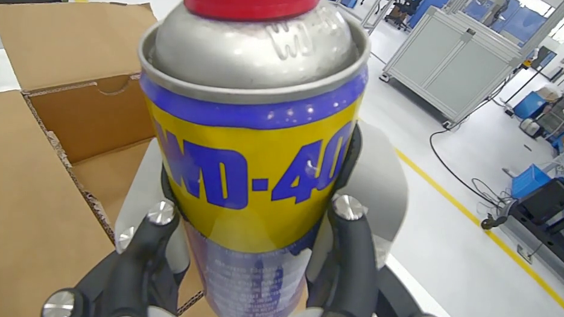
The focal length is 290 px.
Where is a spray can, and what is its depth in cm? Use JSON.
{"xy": [255, 73], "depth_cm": 6.1}
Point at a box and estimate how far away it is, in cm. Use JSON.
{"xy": [16, 184], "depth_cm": 24.8}
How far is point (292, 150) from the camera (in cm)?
6.9
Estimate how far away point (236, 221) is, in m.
0.085
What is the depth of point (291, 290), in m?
0.118
